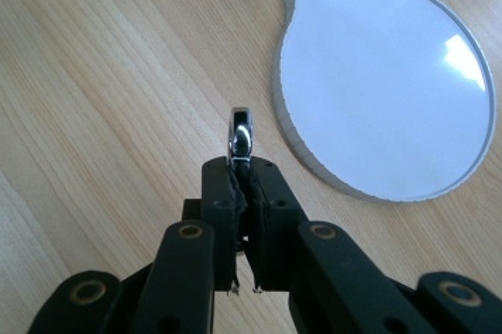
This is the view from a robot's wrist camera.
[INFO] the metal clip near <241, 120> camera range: 9.8 cm
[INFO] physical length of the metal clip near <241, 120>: 1.8 cm
